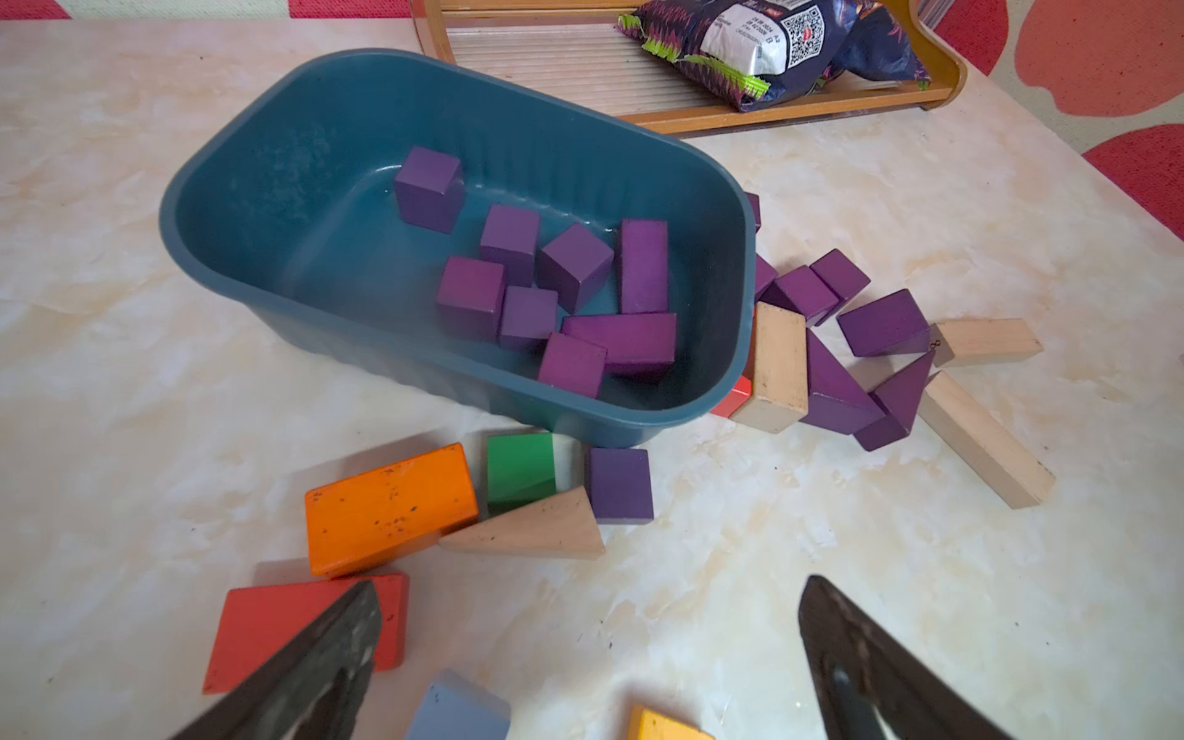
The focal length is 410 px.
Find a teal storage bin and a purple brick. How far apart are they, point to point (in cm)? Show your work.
Teal storage bin: at (281, 227), depth ≈ 21.8 cm
Purple brick: at (429, 183), depth ≈ 23.5 cm
Offset across the image ≈ 7.7 cm
Depth offset = 23.5 - 21.8 = 1.7 cm
Distance = √(offset across the image² + depth offset²) = √(7.7² + 1.7²) = 7.9 cm
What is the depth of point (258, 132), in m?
0.20
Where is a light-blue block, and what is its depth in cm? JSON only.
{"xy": [462, 713], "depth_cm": 13.2}
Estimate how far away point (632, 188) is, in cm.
25.1
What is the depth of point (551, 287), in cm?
23.9
